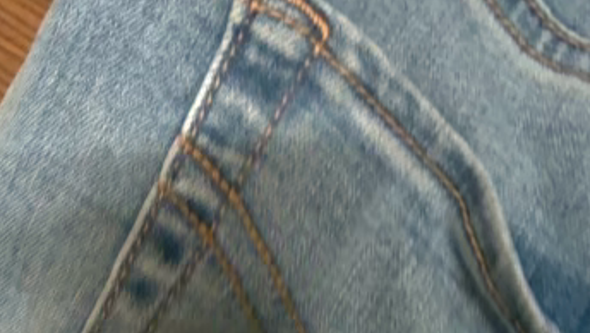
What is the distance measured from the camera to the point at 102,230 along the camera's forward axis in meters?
0.121

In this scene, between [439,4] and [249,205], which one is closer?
[249,205]

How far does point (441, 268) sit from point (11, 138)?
0.106 m

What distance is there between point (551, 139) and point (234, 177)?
8.2cm

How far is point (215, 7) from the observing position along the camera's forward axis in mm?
143

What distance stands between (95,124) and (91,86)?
0.035 ft

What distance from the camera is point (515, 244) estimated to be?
0.434 feet

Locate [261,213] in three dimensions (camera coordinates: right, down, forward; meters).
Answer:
(-0.008, 0.011, 0.124)

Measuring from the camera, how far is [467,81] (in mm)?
147

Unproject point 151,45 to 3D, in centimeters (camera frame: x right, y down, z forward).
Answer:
(-3.6, -3.0, 13.8)

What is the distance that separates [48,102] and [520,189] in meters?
0.117

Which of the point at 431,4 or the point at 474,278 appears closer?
the point at 474,278

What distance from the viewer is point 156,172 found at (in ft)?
0.408

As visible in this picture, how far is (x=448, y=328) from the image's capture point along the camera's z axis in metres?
0.122

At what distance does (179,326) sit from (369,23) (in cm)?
8.9

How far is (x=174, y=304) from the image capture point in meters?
0.118

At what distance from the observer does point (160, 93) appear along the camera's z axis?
0.434 ft

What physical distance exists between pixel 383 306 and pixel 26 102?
9.8 cm

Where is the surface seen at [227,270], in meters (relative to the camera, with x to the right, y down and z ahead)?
(-0.015, 0.023, 0.120)

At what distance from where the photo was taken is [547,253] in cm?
13.3
